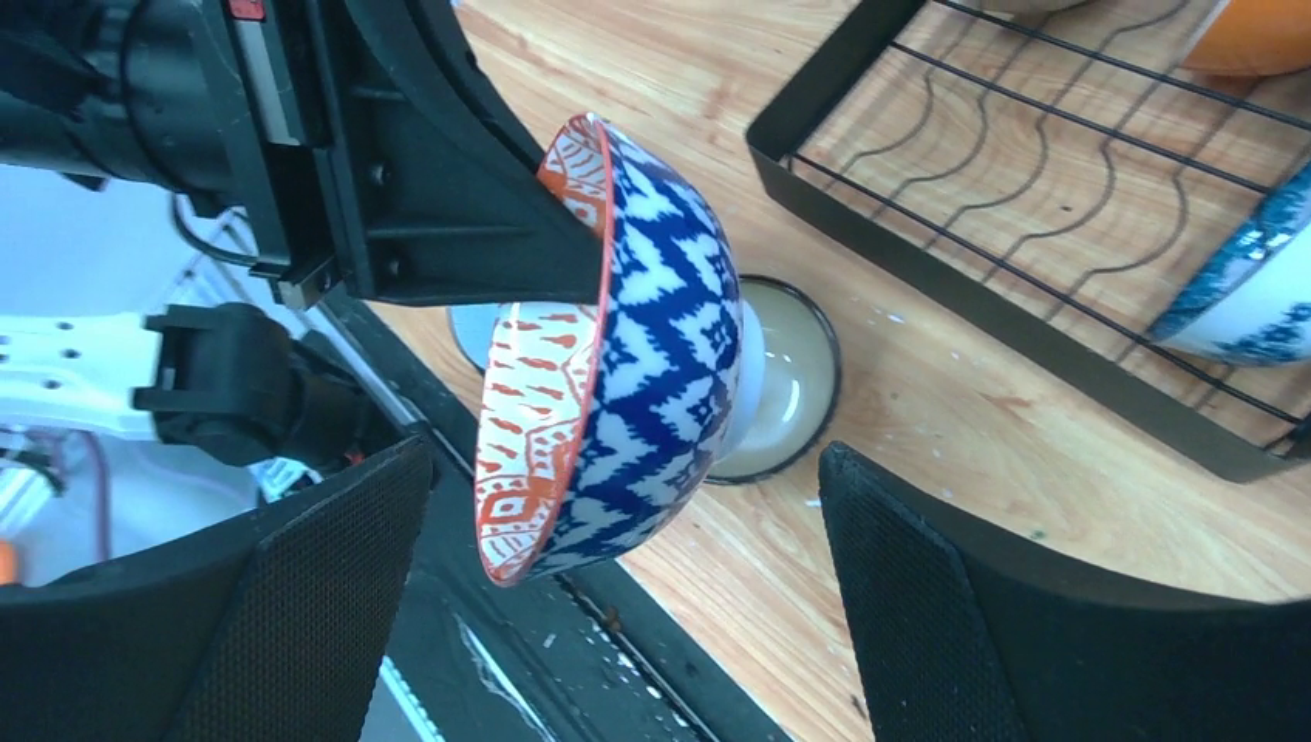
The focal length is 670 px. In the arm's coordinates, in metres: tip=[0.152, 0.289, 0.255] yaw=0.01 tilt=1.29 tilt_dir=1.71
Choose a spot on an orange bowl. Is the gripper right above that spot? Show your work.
Orange bowl: at (1254, 34)
Going straight down, the gripper lands at: (823, 563)
Offset right in the image ≈ 0.216 m
Offset up in the image ≈ 0.203 m
Image right, in the arm's axes = (cos(yaw), sin(yaw)) = (cos(0.01), sin(0.01)) = (1.000, 0.010)
Image up, in the arm's axes = (-sin(yaw), cos(yaw)) = (-0.010, 1.000)
Move = offset right × image right + offset up × image up = 0.216 × (1.000, 0.010) + 0.203 × (-0.010, 1.000) = (0.214, 0.205) m
New position = tip + move = (0.152, 0.289) + (0.214, 0.205) = (0.366, 0.494) m
Length of the move = √(0.214² + 0.205²) = 0.296 m
Lined up (within 0.02 m)? 0.296 ≥ 0.02, so no
